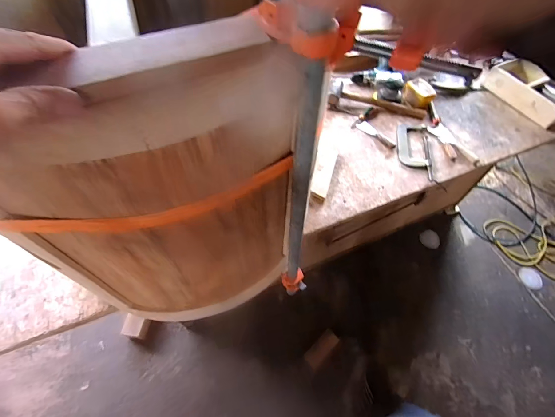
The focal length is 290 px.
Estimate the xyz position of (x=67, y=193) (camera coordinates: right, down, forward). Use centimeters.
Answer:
(-19.8, -1.5, 28.4)

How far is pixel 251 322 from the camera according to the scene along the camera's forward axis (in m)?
1.346

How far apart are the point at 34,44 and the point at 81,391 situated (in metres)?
1.551

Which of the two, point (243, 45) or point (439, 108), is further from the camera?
point (439, 108)

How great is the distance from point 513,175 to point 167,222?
226.5cm

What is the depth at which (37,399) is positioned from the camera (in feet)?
4.166

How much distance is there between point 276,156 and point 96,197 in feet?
0.680

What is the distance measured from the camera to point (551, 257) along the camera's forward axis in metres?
1.628

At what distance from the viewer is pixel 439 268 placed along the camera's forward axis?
63.37 inches

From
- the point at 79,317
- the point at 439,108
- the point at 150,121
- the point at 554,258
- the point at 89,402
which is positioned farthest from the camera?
the point at 554,258

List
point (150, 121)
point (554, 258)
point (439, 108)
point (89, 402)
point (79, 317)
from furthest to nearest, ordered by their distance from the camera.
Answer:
point (554, 258) → point (89, 402) → point (439, 108) → point (79, 317) → point (150, 121)

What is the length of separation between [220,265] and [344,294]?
3.499ft

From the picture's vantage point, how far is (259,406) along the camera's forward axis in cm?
125.2

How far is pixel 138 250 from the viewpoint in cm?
39.5

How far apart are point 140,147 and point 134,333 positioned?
1337 mm

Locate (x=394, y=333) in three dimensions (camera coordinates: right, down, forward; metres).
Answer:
(0.553, 0.588, 1.399)

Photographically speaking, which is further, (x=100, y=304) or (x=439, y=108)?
(x=439, y=108)

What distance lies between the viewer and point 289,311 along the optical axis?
1.344m

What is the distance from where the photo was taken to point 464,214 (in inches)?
70.88

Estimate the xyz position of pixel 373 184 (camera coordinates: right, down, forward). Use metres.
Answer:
(0.300, -0.075, 0.909)

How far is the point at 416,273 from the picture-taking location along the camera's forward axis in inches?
61.71

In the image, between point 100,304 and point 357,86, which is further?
point 357,86

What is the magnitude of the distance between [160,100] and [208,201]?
0.150 metres
